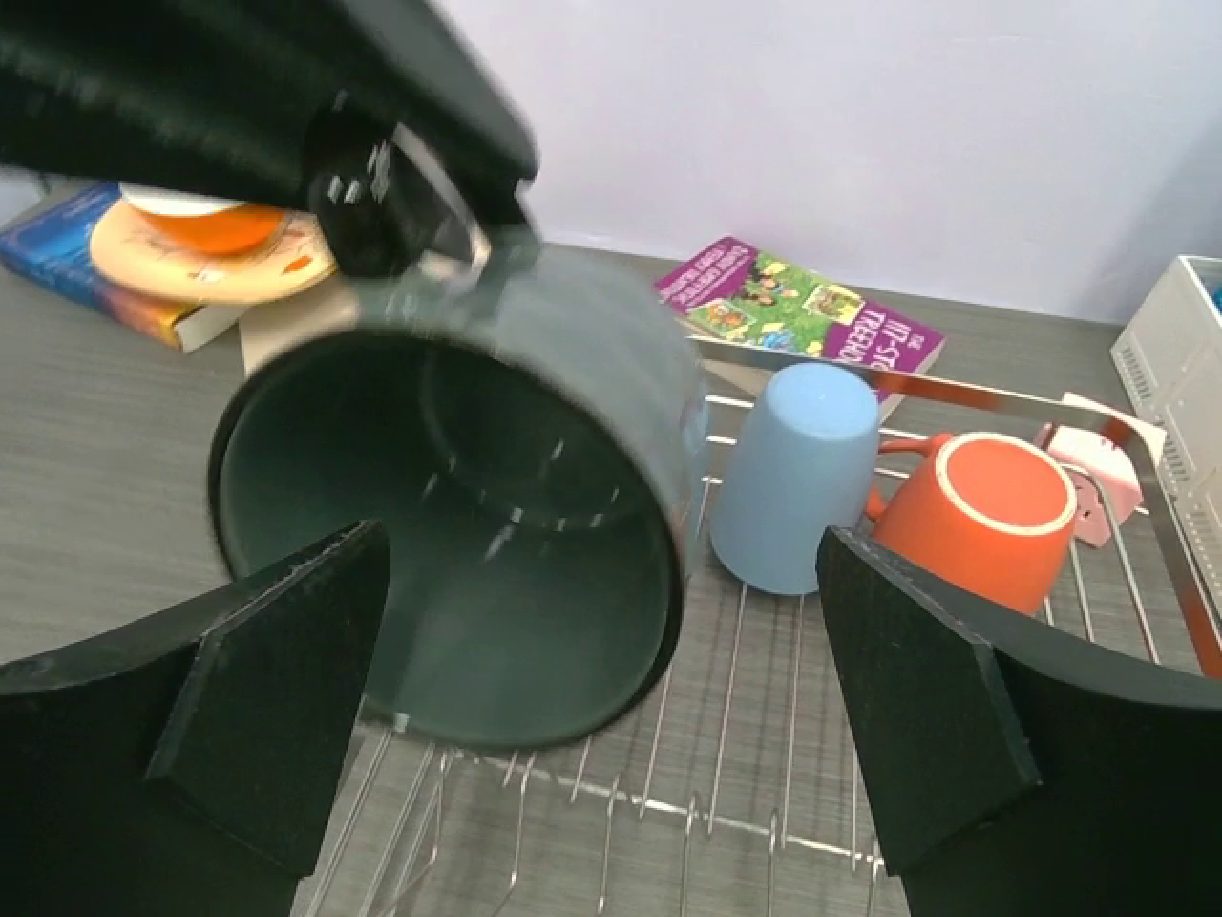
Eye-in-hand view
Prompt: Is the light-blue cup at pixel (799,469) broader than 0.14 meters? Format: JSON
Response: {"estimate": false}

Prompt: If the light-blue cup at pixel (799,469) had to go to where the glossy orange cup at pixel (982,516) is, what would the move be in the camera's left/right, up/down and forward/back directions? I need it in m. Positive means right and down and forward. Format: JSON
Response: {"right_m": 0.065, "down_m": 0.019, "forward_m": -0.036}

